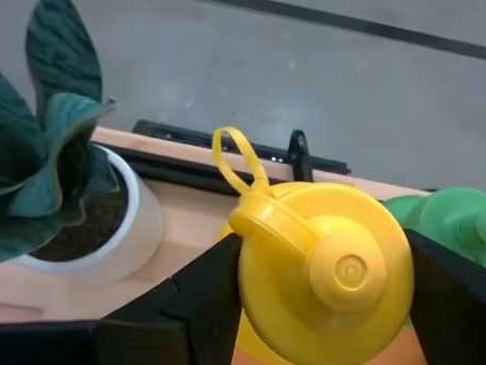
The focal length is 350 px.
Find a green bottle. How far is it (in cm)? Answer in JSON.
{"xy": [472, 228], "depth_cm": 14.6}
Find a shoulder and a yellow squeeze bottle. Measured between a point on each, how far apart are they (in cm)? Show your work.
Shoulder: pixel (267, 324), depth ≈ 8.5 cm
Yellow squeeze bottle: pixel (325, 274), depth ≈ 7.8 cm
Gap in the image plane ≈ 1.9 cm
Depth gap = 8.5 − 7.8 = 0.7 cm
Straight-line distance = √(gap in the image plane² + depth gap²) = √(1.9² + 0.7²) = 2.0 cm
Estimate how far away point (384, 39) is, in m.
1.51
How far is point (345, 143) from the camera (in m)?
1.32
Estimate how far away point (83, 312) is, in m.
0.29
